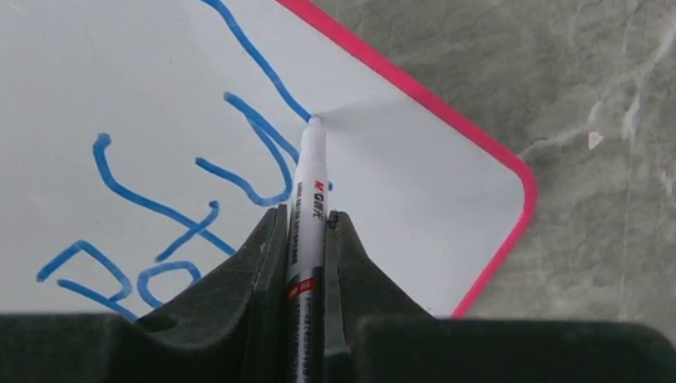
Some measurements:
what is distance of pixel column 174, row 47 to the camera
6.9 inches
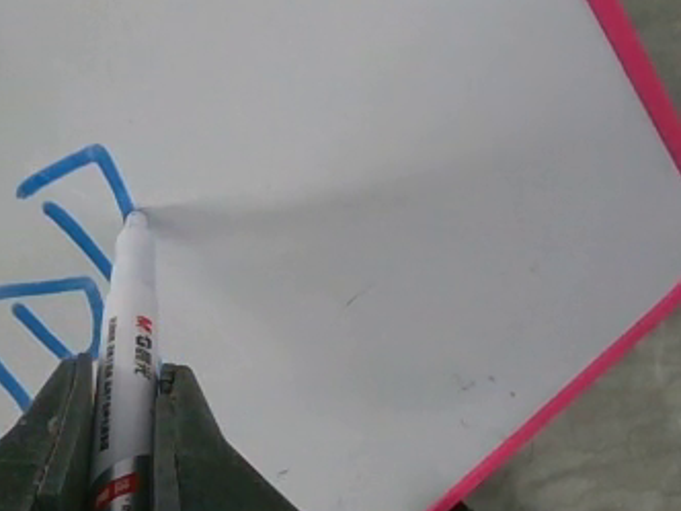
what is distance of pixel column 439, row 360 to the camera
9.7 inches
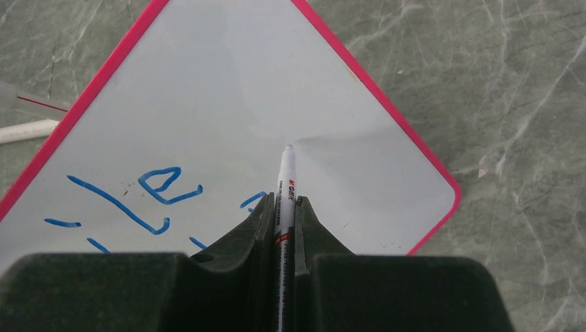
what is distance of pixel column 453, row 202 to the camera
10.6 inches
